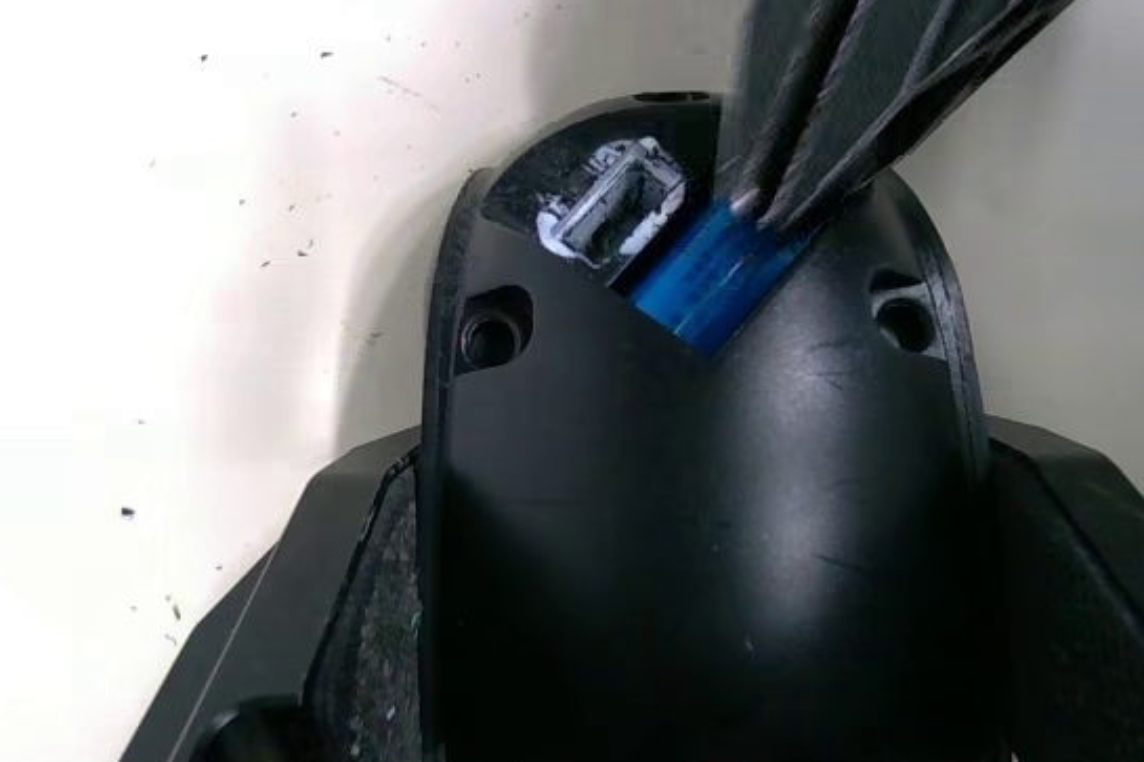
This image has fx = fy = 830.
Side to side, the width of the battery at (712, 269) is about 1.4cm.
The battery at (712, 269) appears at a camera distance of 8.2cm.
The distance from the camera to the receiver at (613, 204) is 8.6cm.
